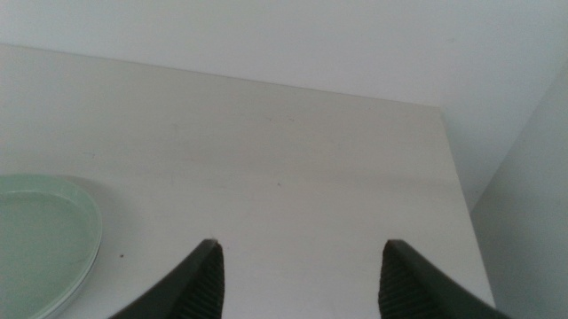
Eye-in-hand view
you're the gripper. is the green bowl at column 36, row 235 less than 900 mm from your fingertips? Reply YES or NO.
YES
